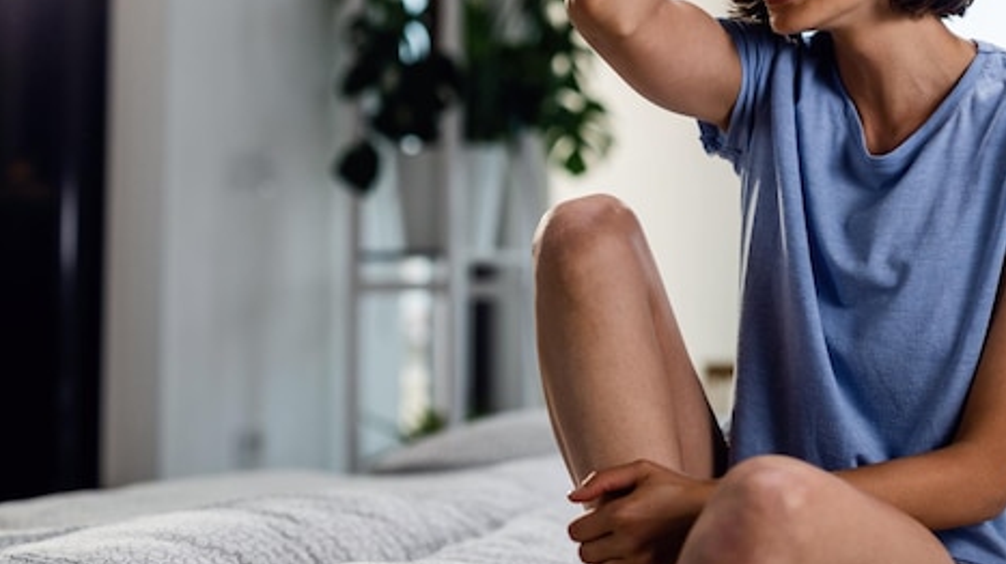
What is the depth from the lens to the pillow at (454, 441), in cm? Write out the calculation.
Opposite edges: (369, 466), (555, 438)
Actual span across the line of sight ≈ 30.8 cm
Apparent span = sqrt((555 - 369)^2 + (466 - 438)^2) = 188 px
Focal length ≈ 1550 px
Distance = focal length * actual span / apparent span = 1550 * 30.8 / 188 = 253.9 cm
